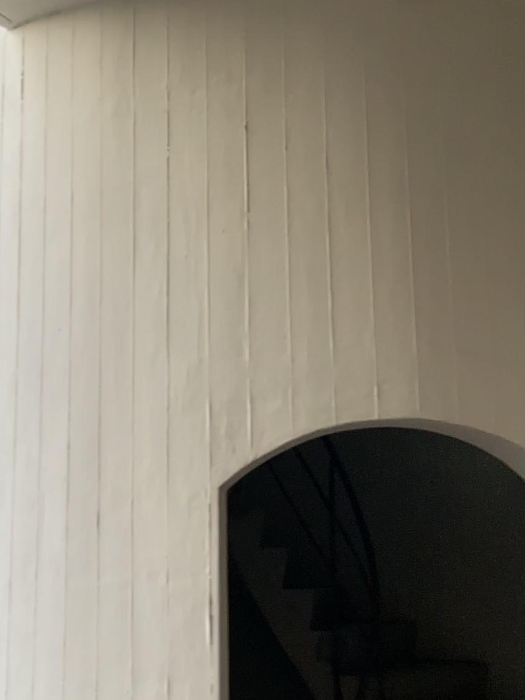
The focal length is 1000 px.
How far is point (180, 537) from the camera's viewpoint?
284 cm

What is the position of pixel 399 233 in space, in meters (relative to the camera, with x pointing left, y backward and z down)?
(-0.40, -3.03, -0.34)

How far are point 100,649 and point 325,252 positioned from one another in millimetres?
1338

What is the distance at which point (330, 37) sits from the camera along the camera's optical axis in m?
3.14

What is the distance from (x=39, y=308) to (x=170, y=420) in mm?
635

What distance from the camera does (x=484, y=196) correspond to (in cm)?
315

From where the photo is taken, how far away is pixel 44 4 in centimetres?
334

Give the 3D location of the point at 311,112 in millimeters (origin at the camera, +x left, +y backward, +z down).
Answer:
(-144, -3089, -715)

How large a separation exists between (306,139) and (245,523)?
2116mm

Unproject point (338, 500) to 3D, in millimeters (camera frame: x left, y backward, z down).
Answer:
(-350, -4576, 687)

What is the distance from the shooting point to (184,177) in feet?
10.1

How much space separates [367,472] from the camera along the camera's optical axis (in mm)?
4852

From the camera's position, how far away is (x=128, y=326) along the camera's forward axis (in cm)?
304

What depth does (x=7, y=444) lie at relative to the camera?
10.5ft

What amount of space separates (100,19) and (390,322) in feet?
4.56

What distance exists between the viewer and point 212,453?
2.87 meters
